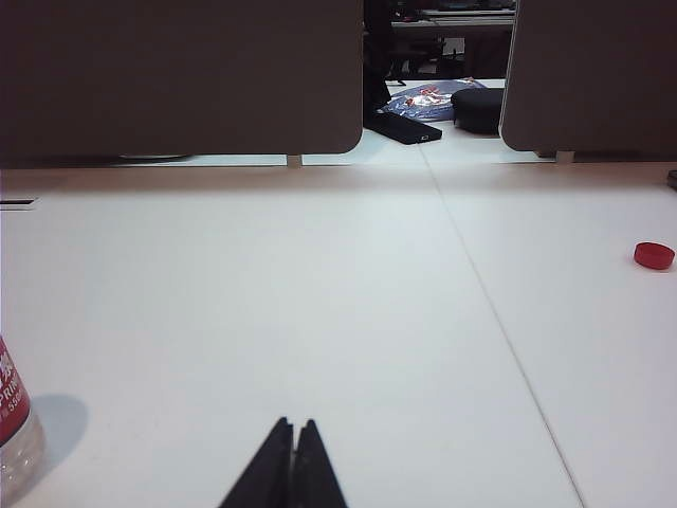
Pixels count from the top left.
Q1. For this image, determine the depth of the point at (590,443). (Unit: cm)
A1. That's 27.8 cm.

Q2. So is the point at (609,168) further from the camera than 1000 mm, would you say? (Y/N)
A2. N.

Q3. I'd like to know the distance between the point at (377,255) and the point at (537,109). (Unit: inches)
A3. The distance is about 14.1 in.

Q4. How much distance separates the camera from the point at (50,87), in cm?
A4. About 65.5 cm from the camera.

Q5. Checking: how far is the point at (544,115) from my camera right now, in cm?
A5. That's 66.8 cm.

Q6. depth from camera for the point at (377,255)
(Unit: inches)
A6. I'd estimate 18.8 in.

